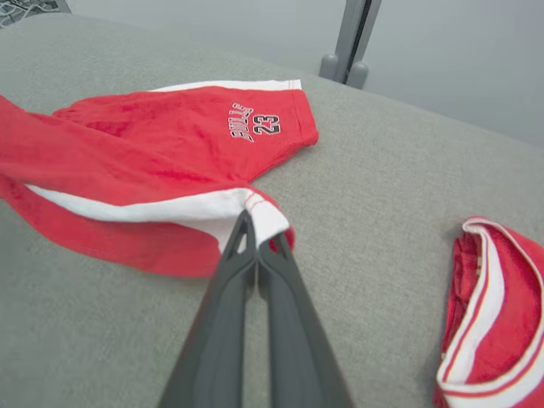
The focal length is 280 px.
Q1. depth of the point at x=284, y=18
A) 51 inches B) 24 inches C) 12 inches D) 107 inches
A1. B

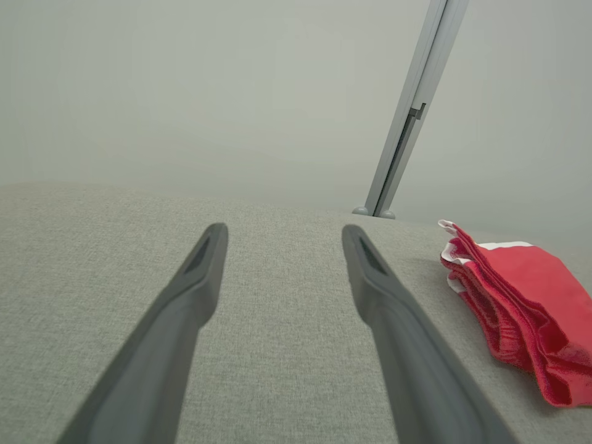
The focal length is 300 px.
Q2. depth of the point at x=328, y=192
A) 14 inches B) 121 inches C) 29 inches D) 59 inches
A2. C

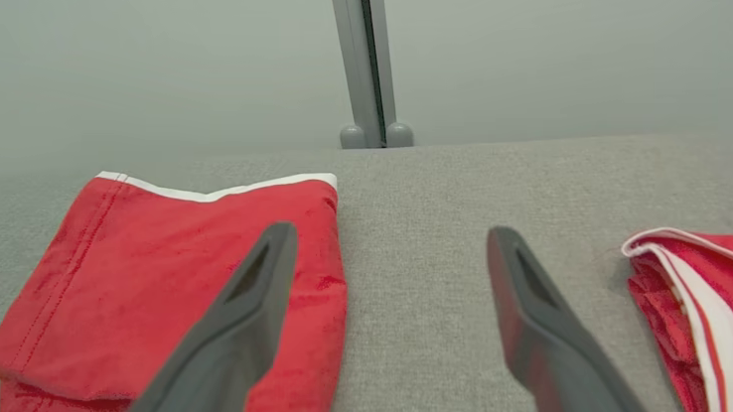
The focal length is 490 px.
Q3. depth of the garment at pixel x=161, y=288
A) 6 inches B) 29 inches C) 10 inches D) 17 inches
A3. C

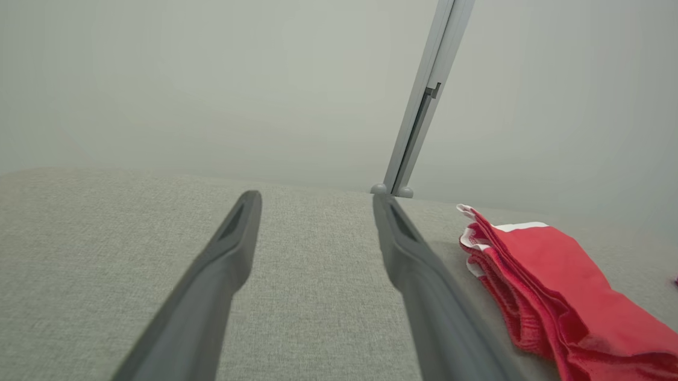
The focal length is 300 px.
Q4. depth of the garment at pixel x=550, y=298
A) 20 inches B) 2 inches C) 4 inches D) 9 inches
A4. D

